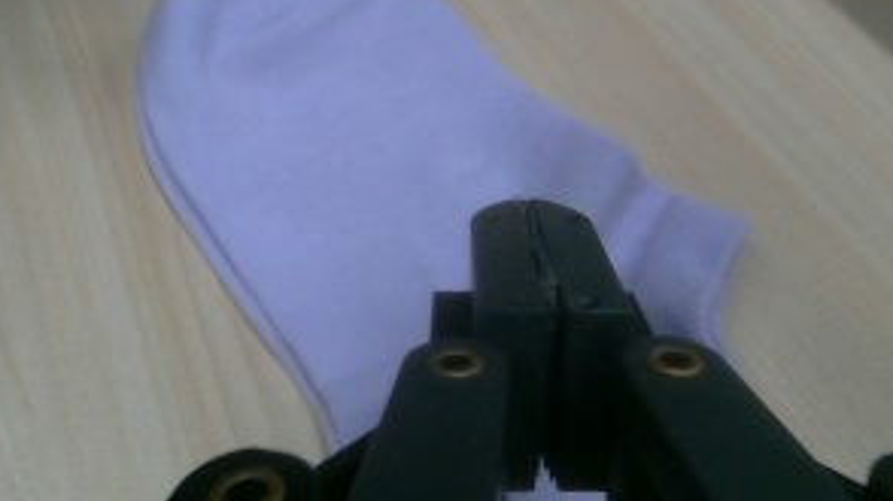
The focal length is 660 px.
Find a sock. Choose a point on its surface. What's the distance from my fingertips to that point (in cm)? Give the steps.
Where the fingertips would meet: at (516, 248), depth ~ 11.2 cm
Sock: at (338, 104), depth ~ 17.0 cm
Ahead = object depth - fingertip depth = 17.0 - 11.2 = 5.8 cm
Right of the fingertips ~ -4.1 cm
Down from the fingertips ~ -3.3 cm
Total distance = sqrt(ahead**2 + right**2 + down**2) = sqrt(5.8**2 + (-4.1)**2 + (-3.3)**2) = 7.8 cm
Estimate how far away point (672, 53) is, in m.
0.18
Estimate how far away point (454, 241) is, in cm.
15.2
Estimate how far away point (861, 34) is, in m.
0.18
